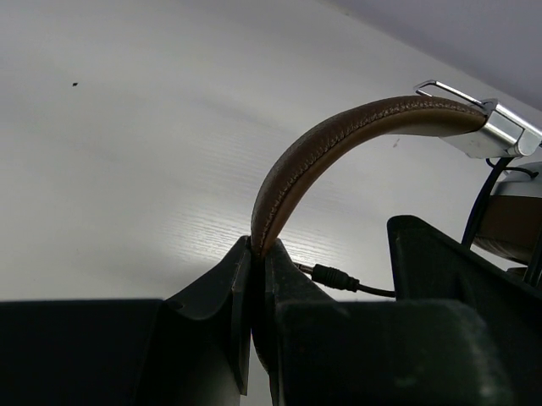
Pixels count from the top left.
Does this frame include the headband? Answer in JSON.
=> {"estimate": true}
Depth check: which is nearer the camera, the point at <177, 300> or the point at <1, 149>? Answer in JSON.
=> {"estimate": "point at <177, 300>"}
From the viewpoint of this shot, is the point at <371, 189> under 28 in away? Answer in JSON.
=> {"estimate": true}
